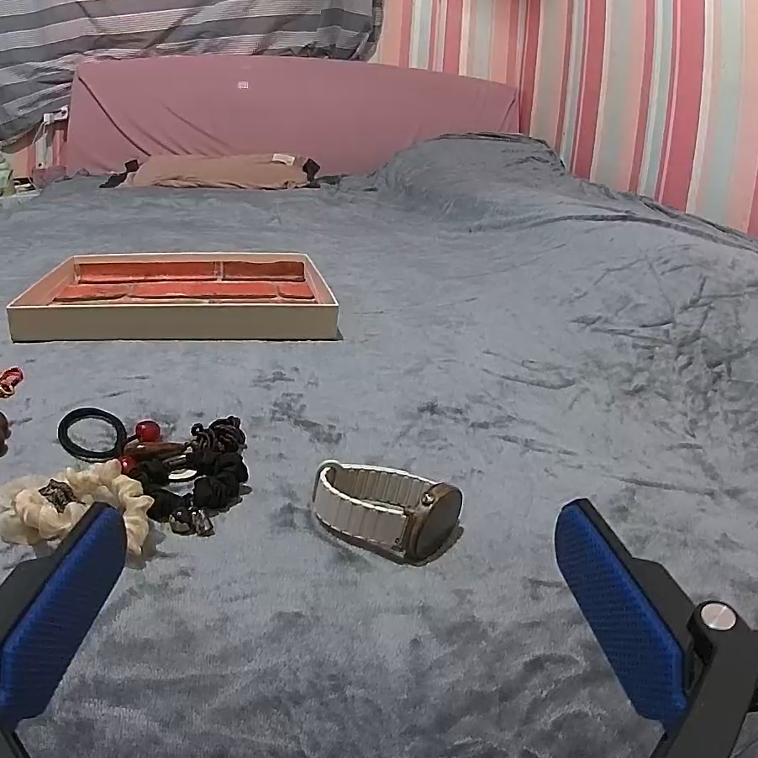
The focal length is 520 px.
Q: Need the watch's length.
A: I'd say 0.079 metres.
Q: How far from the camera would you say the tray is?
A: 0.479 metres from the camera.
Q: depth of the watch
A: Close to 0.251 metres.
